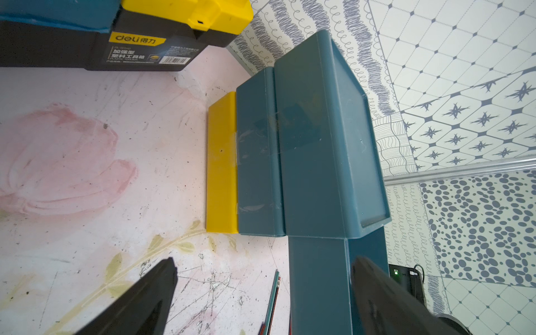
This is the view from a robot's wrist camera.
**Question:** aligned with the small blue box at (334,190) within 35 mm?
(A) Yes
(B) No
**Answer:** B

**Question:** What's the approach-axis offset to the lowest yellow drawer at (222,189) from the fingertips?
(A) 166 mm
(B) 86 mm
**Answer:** A

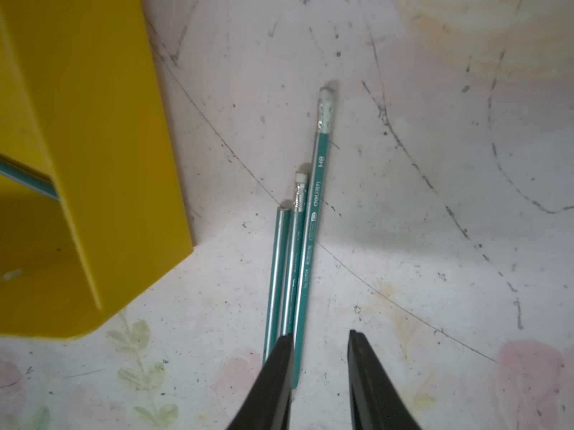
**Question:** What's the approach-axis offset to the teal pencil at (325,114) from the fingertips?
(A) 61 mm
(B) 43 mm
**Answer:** A

